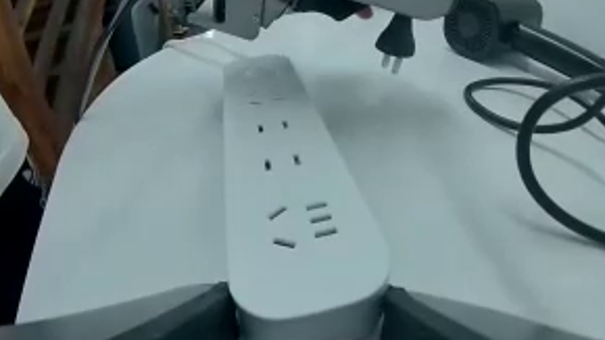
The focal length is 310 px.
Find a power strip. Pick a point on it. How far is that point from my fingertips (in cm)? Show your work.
Where the fingertips would meet: pixel (297, 285), depth ~ 10.7 cm
Power strip: pixel (307, 255), depth ~ 9.5 cm
Ahead = object depth - fingertip depth = 9.5 - 10.7 = -1.2 cm
Right of the fingertips ~ 0.4 cm
Down from the fingertips ~ -1.6 cm
Total distance = sqrt(ahead**2 + right**2 + down**2) = sqrt((-1.2)**2 + 0.4**2 + (-1.6)**2) = 2.0 cm
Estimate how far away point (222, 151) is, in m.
0.195
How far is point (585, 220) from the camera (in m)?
0.132
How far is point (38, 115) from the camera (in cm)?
100.4
